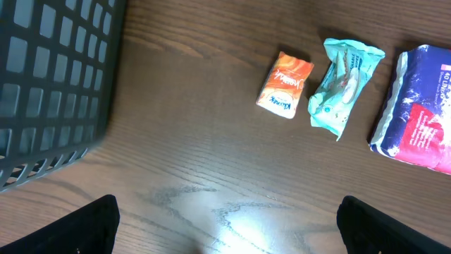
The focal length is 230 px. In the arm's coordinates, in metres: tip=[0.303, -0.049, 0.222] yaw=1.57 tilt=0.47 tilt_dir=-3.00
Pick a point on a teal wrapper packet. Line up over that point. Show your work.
Teal wrapper packet: at (354, 57)
Going straight down, the gripper lands at: (238, 152)
Gap right in the picture ≈ 0.138 m
Gap up in the picture ≈ 0.120 m
Picture right, in the arm's axes = (cos(yaw), sin(yaw)) = (cos(1.57), sin(1.57)) = (0.001, 1.000)
Picture up, in the arm's axes = (-sin(yaw), cos(yaw)) = (-1.000, 0.001)
Move = gap right · picture right + gap up · picture up = 0.138 · (0.001, 1.000) + 0.120 · (-1.000, 0.001) = (-0.120, 0.138) m
Target = tip + move = (0.303, -0.049) + (-0.120, 0.138) = (0.183, 0.089) m
Distance to move = √((-0.120)² + 0.138²) = 0.183 m
Lined up before the move (within 0.02 m)? 0.183 ≥ 0.02, so no
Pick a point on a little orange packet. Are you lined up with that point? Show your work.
Little orange packet: at (280, 92)
Going straight down, the gripper lands at: (238, 152)
Gap right in the picture ≈ 0.053 m
Gap up in the picture ≈ 0.079 m
Picture right, in the arm's axes = (cos(yaw), sin(yaw)) = (cos(1.57), sin(1.57)) = (0.001, 1.000)
Picture up, in the arm's axes = (-sin(yaw), cos(yaw)) = (-1.000, 0.001)
Move = gap right · picture right + gap up · picture up = 0.053 · (0.001, 1.000) + 0.079 · (-1.000, 0.001) = (-0.079, 0.053) m
Target = tip + move = (0.303, -0.049) + (-0.079, 0.053) = (0.224, 0.004) m
Distance to move = √((-0.079)² + 0.053²) = 0.095 m
Lined up (within 0.02 m)? 0.095 ≥ 0.02, so no
